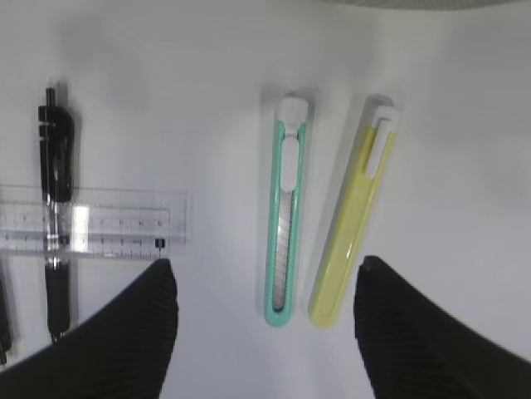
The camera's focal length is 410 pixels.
<question>how much distance between gripper fingers and the teal knife at <284, 212>
(A) 11.4 in
(B) 6.9 in
(C) 2.5 in
(D) 4.1 in</question>
<answer>(D)</answer>
<question>After going 1.6 in forward, am I still short of the yellow knife at <353, 212>?
(A) Yes
(B) No</question>
<answer>(A)</answer>
<question>Is the yellow knife at <353, 212> further left than the gripper is?
(A) No
(B) Yes</question>
<answer>(A)</answer>
